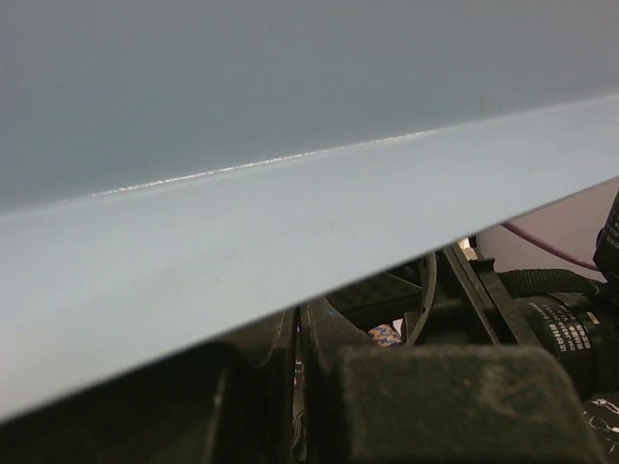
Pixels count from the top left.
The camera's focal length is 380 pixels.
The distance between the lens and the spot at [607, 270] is 0.19 meters.
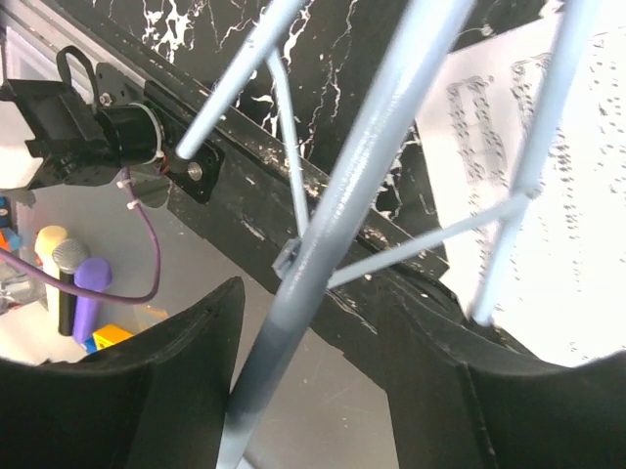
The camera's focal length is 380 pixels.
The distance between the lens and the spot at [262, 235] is 0.40 meters.
